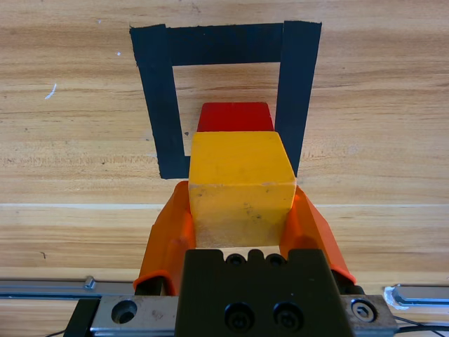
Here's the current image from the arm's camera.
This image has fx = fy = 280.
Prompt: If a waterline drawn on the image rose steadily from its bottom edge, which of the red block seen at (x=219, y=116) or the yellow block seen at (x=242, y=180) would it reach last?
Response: The red block

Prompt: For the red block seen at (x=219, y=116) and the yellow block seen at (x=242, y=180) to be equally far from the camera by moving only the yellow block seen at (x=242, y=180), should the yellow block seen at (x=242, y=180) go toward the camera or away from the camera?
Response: Away from the camera

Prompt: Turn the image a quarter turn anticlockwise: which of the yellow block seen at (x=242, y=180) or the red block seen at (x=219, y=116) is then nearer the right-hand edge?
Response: The yellow block

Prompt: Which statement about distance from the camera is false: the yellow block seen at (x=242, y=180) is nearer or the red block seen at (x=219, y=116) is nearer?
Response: The red block is nearer

